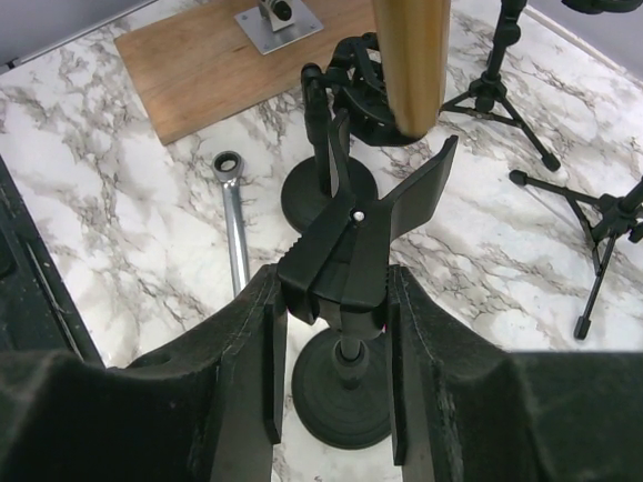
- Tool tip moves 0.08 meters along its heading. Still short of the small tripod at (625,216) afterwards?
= Yes.
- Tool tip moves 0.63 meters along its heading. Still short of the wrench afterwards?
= No.
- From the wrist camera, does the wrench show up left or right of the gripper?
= left
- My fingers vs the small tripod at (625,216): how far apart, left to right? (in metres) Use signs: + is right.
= +0.25
